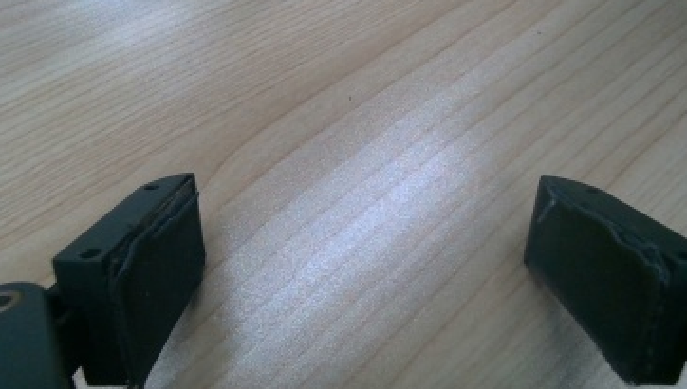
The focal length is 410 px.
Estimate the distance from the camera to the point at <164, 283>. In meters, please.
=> approx. 0.072 m
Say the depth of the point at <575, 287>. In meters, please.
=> approx. 0.074 m
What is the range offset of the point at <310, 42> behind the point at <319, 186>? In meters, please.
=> approx. 0.023 m
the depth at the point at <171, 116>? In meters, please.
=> approx. 0.120 m
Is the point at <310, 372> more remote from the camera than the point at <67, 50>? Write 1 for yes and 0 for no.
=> 0
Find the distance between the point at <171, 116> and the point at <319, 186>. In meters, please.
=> approx. 0.049 m
